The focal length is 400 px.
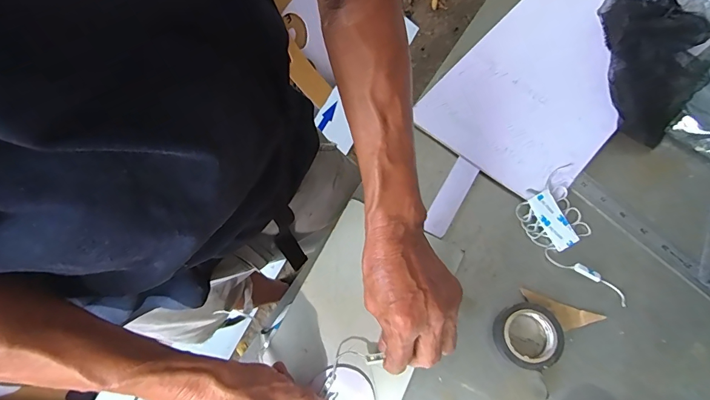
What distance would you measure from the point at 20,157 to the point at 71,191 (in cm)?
3.1

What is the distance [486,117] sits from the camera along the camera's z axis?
0.491m

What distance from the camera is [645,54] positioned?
46.3cm

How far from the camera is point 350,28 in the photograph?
341 millimetres

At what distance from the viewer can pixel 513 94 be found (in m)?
0.499

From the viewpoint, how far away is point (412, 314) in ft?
1.035

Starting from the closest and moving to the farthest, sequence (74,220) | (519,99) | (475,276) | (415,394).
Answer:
(74,220), (415,394), (475,276), (519,99)

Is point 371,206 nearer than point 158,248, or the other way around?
point 158,248

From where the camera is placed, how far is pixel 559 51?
517mm

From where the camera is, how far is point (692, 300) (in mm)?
407

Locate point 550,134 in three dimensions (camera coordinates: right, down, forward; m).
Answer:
(0.231, -0.078, 0.476)

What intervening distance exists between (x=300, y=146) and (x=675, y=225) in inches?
16.28

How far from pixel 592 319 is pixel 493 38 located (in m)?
0.358

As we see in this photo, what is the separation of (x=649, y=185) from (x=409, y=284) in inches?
13.01

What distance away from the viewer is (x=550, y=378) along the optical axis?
0.383m

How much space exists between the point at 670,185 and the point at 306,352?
0.446m

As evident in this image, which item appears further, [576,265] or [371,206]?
[576,265]

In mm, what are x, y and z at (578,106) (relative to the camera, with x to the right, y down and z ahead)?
(268, -112, 482)

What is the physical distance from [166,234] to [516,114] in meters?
0.410

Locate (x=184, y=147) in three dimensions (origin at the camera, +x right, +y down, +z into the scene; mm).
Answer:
(-111, -34, 262)

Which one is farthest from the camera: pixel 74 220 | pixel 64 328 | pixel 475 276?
pixel 475 276

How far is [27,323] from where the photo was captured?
26.9 centimetres

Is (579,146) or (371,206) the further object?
(579,146)
